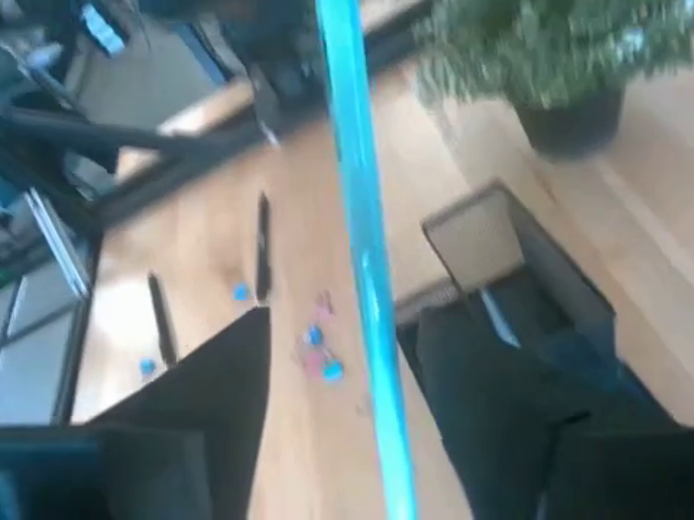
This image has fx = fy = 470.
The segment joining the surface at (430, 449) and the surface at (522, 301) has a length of 0.119 m.
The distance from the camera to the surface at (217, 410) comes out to 0.061 m.
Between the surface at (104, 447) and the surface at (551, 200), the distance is 0.388 m.
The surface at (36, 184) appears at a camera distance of 0.581 m.
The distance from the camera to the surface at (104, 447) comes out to 0.033 m.
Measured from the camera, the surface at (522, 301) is 0.335 m away.
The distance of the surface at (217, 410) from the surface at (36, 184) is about 0.663 m.
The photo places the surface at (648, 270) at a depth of 0.317 m.
